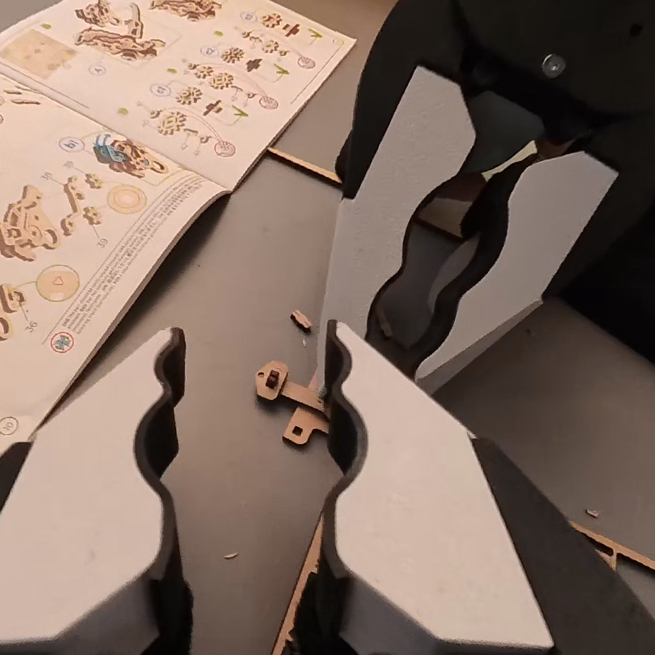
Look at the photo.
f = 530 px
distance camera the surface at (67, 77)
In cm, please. 25.4cm
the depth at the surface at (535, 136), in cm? 18.9cm
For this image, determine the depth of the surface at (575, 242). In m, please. 0.175m
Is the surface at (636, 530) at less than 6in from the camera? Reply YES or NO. NO
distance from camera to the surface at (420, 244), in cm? 26.2cm
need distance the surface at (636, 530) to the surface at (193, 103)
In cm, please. 26.5cm
